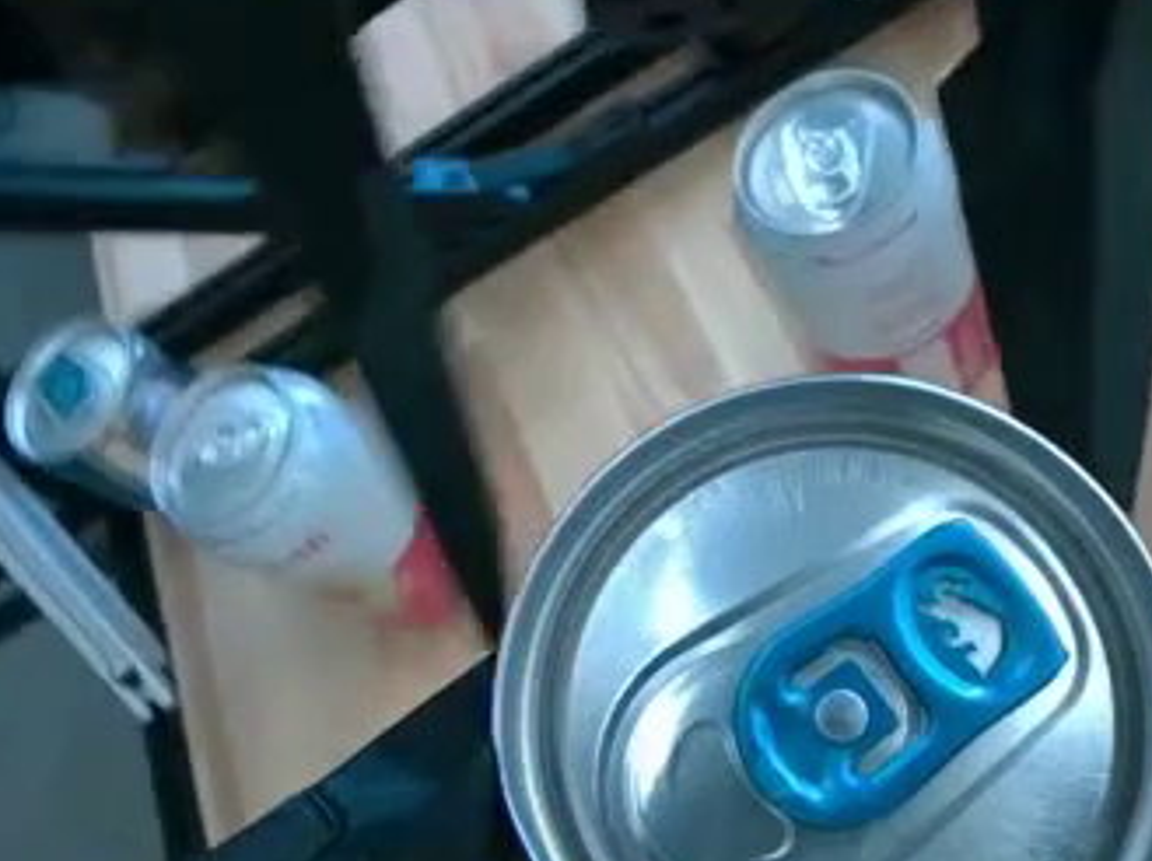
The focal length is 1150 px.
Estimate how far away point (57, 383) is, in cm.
38.0
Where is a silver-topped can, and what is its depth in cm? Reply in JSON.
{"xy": [99, 383], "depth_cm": 37.6}
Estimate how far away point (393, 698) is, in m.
0.457
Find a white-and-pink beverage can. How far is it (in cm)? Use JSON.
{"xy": [278, 470], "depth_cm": 35.5}
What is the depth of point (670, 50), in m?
0.508
